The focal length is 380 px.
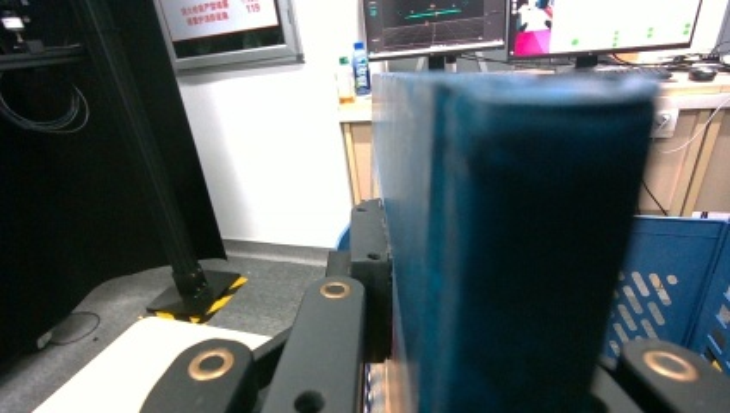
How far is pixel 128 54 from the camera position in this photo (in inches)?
51.41

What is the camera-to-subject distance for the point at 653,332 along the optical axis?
0.289 metres

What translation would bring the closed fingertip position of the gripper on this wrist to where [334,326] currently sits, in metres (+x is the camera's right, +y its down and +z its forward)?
(-0.014, 0.015, -0.045)

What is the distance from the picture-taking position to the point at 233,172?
1746mm

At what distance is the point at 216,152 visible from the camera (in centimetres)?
171.7

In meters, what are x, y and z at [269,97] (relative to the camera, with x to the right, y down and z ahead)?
(-0.380, -0.442, 1.508)

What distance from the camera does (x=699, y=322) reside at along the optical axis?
10.47 inches

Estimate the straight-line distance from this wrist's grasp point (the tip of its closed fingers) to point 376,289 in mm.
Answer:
26

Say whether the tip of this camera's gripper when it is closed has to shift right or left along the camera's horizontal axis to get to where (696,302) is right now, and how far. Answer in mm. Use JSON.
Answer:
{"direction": "right", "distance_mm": 230}

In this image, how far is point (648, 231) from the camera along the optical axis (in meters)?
0.257

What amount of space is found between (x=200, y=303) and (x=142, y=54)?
3.335 ft

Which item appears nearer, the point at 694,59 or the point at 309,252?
the point at 694,59

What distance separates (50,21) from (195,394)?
1.627 m

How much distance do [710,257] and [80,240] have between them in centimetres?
183.2

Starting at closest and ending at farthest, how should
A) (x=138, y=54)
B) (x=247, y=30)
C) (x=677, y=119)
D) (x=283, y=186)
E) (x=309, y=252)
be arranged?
(x=677, y=119) → (x=138, y=54) → (x=247, y=30) → (x=283, y=186) → (x=309, y=252)

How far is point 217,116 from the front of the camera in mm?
1621

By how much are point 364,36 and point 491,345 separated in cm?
174.0

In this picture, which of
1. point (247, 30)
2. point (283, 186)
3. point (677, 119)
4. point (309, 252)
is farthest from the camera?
point (309, 252)

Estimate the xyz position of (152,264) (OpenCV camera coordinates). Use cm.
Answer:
(-94.0, 25.6, 165.4)

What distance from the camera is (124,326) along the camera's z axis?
1.567m

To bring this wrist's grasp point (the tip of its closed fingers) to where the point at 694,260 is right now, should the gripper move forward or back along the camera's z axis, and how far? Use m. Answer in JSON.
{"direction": "forward", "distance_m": 0.143}

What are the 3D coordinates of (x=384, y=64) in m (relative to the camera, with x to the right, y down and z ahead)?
(0.104, -0.698, 1.833)

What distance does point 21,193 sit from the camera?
4.122 feet

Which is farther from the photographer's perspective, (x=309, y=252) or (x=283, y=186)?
(x=309, y=252)

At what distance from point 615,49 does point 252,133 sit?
146.8 cm

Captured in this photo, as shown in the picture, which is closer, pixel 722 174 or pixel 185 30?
pixel 722 174

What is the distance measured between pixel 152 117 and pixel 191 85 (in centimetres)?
27.4
